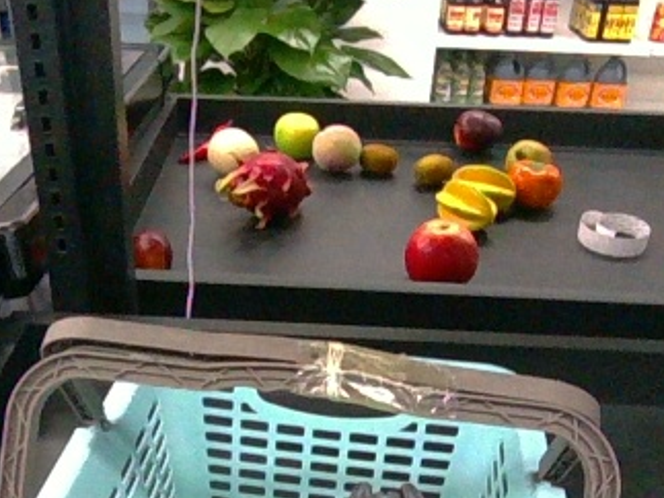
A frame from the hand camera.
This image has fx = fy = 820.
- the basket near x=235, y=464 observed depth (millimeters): 630
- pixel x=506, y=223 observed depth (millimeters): 1345
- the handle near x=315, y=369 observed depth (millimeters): 367
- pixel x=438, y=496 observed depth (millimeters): 626
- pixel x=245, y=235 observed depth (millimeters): 1237
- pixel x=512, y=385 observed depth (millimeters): 374
